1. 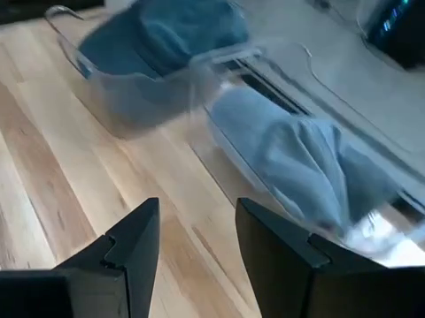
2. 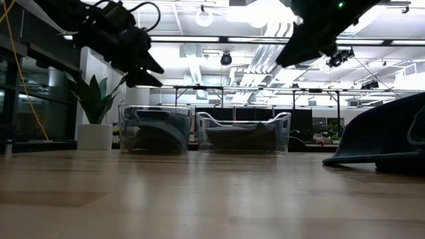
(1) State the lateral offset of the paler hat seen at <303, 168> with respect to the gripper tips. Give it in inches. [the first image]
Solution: 4 right
